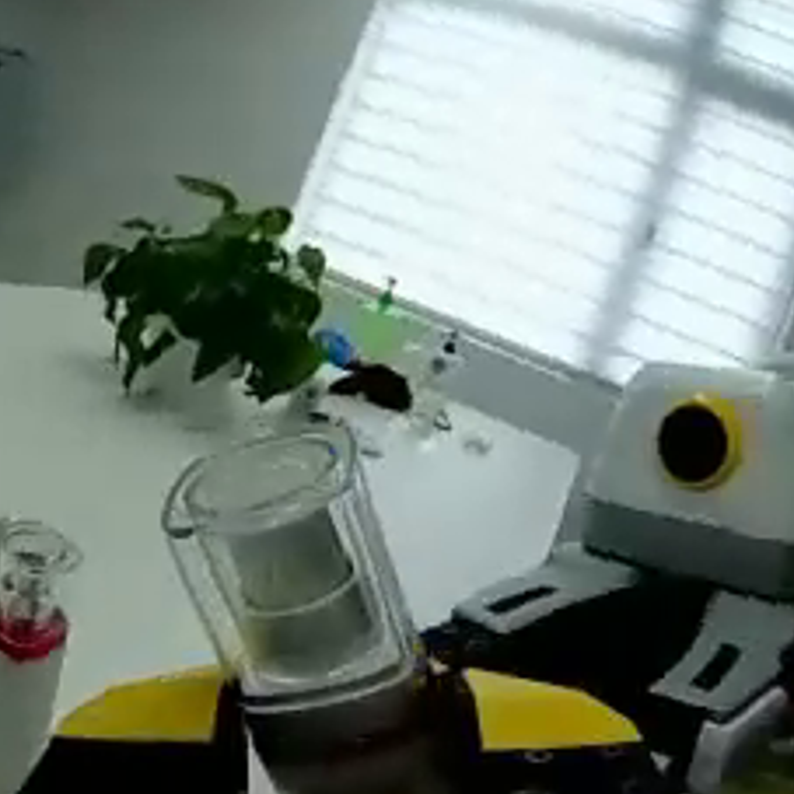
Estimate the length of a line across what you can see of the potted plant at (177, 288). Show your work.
Physical size ~ 37.4 cm
Opposite edges: (89, 288), (320, 288)
Size in pixels = 320 - 89 = 231 px
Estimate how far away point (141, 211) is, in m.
2.876
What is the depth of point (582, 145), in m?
2.442
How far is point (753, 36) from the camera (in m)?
2.230
